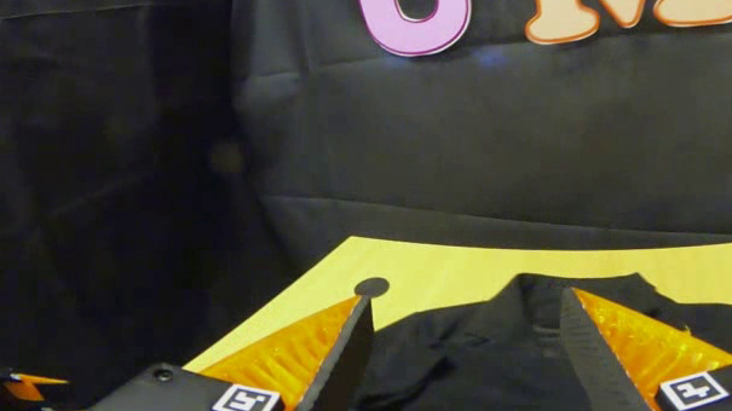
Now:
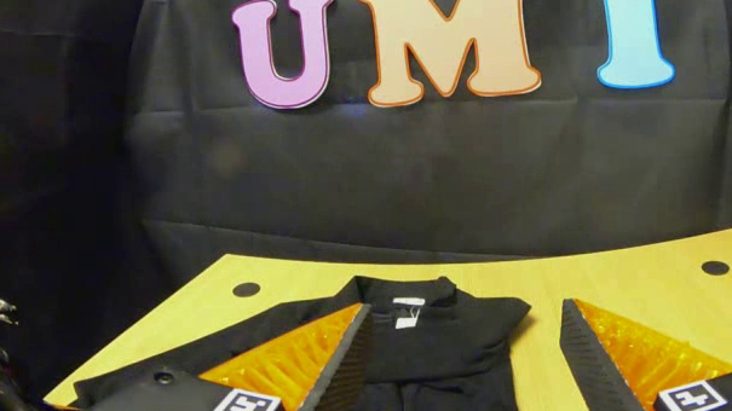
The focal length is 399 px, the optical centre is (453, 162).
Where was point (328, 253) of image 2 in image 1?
[483, 232]
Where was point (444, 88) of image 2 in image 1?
[626, 17]
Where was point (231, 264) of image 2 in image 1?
[355, 250]
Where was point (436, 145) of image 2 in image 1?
[618, 93]
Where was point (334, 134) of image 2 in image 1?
[484, 84]
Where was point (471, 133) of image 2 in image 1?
[661, 76]
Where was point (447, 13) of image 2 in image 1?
out of view
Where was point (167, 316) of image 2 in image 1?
[266, 323]
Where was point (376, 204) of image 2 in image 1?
[546, 171]
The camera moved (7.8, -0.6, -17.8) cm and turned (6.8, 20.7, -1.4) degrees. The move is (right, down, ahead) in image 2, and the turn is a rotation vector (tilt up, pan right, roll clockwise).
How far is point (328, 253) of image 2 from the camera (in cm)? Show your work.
In image 1: (483, 232)
Lens distortion: too large to triangulate
Depth by eye ≈ 89.4 cm
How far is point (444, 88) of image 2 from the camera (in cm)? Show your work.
In image 1: (626, 17)
Lens distortion: too large to triangulate
Depth by eye ≈ 78.6 cm
